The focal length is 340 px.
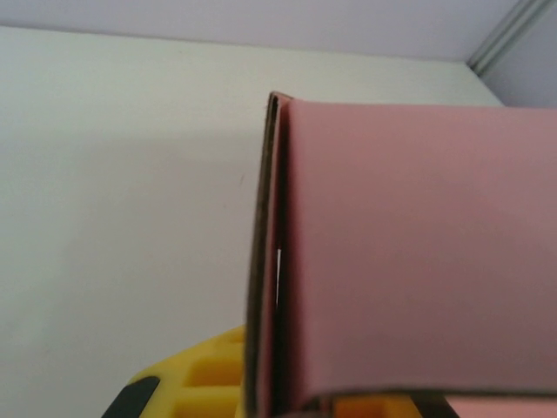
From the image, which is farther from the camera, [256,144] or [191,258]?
[256,144]

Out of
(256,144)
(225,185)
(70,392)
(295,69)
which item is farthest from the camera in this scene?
(295,69)

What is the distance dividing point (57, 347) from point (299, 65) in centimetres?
43.2

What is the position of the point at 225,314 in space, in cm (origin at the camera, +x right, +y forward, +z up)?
(-3.7, 25.7, -8.0)

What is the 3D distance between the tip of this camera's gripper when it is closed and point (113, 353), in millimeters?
176

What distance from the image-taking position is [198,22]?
0.417m

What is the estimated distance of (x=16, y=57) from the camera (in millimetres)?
329

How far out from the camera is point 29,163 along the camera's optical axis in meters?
0.273

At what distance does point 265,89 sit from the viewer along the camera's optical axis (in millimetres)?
427

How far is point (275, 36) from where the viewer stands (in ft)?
1.554

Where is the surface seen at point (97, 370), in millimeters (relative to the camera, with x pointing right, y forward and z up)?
(-111, 212, -101)

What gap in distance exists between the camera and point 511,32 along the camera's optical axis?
0.614m

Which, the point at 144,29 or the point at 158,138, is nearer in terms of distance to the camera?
the point at 158,138

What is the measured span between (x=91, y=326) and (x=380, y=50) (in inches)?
22.57

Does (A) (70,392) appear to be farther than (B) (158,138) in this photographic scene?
No

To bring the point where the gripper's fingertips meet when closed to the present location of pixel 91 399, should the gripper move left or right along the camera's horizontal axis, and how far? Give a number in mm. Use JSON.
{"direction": "left", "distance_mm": 112}

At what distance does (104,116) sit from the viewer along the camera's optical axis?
0.323 m

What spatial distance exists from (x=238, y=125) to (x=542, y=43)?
1.920 ft

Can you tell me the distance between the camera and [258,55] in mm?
463

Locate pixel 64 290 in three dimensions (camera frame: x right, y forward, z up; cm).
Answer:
(-14.4, 23.1, -5.6)

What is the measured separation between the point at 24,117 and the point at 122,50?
141 mm

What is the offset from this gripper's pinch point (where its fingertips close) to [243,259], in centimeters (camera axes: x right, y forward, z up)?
(-2.9, 19.4, -0.7)

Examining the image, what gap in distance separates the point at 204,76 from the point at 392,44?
0.348 metres

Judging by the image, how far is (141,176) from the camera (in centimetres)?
30.0

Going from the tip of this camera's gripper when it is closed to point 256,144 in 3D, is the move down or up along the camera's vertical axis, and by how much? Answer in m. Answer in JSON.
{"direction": "up", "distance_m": 0.104}

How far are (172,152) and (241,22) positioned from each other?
0.224 meters

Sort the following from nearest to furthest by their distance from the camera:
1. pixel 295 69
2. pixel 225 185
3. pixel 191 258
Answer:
1. pixel 191 258
2. pixel 225 185
3. pixel 295 69
